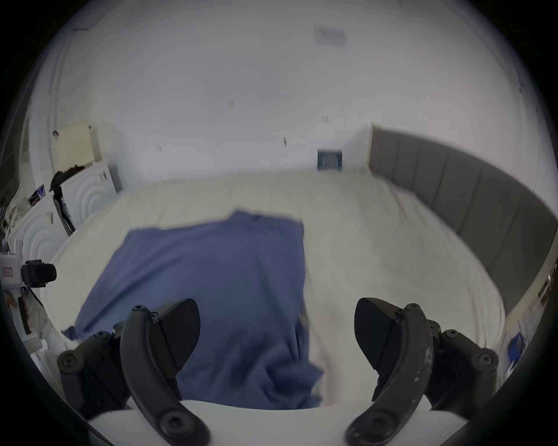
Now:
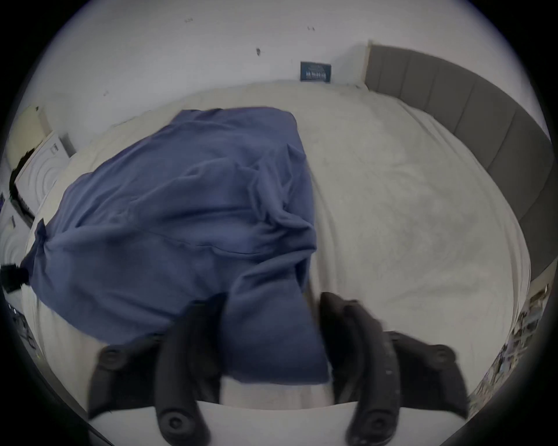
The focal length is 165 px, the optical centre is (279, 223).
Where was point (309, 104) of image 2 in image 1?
[316, 208]
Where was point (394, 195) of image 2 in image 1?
[351, 275]
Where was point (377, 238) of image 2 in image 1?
[333, 297]
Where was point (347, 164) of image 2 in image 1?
[327, 258]
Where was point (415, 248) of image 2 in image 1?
[355, 302]
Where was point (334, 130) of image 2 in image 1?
[327, 233]
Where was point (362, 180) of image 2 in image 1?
[333, 267]
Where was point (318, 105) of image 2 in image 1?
[323, 208]
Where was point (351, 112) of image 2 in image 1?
[344, 213]
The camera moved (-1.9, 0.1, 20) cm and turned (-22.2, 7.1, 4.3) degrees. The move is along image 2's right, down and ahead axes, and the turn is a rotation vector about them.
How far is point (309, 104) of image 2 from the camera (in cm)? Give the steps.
Match in image 1: (316, 208)
Lens distortion: too large to triangulate
Depth by eye ≈ 31.5 cm
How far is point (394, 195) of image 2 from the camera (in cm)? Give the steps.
Match in image 1: (351, 275)
Lens distortion: too large to triangulate
Depth by eye ≈ 16.4 cm
